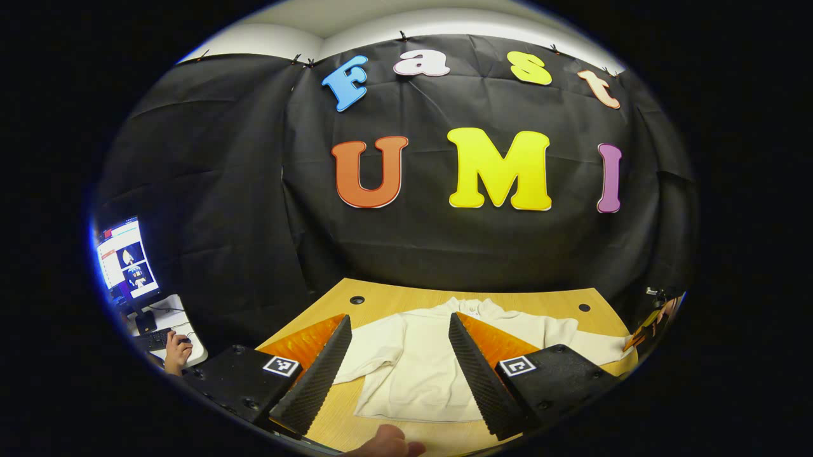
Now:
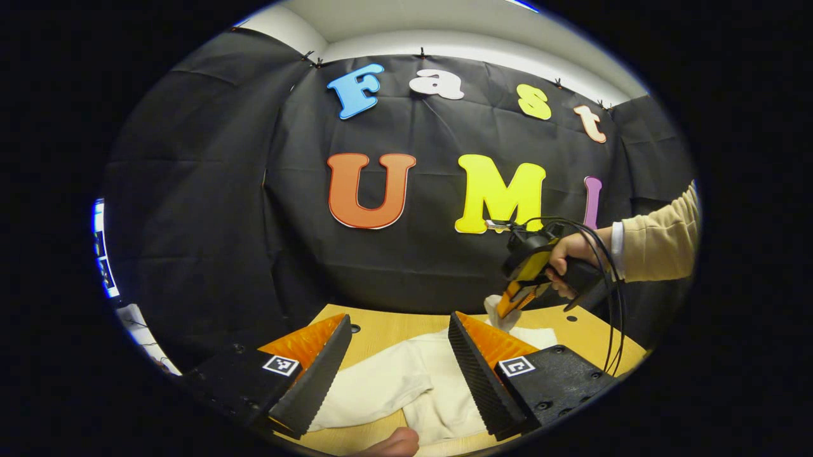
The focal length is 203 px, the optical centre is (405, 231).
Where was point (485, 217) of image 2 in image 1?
[481, 190]
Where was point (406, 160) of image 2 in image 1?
[398, 142]
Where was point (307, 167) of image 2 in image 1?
[316, 158]
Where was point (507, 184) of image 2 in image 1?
[503, 154]
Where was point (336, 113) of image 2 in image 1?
[334, 107]
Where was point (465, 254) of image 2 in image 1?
[463, 228]
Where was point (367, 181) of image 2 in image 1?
[366, 165]
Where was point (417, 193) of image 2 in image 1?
[412, 171]
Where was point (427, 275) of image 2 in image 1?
[427, 249]
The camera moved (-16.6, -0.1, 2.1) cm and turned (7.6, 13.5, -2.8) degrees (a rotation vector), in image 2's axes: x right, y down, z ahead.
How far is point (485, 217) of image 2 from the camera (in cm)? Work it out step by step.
Match in image 1: (481, 190)
Lens distortion: too large to triangulate
Depth ≈ 63.0 cm
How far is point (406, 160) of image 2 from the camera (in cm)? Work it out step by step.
Match in image 1: (398, 142)
Lens distortion: too large to triangulate
Depth ≈ 64.7 cm
